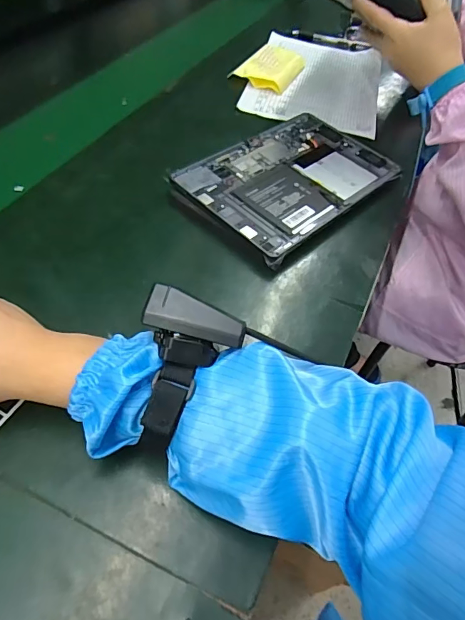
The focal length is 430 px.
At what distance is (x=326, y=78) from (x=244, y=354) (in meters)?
0.61

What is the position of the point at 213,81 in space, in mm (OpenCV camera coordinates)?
(-30, -359, 671)

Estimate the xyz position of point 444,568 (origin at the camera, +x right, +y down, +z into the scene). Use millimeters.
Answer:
(92, 112, 184)

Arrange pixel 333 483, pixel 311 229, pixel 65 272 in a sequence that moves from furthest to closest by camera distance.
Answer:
pixel 311 229 → pixel 65 272 → pixel 333 483

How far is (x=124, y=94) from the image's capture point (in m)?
0.65

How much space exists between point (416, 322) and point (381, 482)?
1.693ft

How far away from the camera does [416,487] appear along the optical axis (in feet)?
0.75

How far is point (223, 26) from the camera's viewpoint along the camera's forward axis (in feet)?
2.70

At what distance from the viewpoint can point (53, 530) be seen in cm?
28.2

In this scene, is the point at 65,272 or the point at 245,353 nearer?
the point at 245,353

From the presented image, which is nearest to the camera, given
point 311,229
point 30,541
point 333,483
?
point 333,483

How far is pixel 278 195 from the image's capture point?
494mm

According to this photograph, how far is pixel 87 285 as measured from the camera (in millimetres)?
407

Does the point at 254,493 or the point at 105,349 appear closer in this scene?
the point at 254,493

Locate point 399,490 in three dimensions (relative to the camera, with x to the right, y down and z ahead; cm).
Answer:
(9.0, 9.8, 23.0)

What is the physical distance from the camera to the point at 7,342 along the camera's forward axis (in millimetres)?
288

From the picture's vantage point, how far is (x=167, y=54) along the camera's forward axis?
0.73 meters

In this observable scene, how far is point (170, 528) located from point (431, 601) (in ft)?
0.54

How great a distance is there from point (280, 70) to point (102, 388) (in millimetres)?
624

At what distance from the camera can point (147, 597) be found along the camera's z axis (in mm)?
265

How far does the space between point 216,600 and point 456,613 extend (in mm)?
152

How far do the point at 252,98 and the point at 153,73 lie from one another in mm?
171
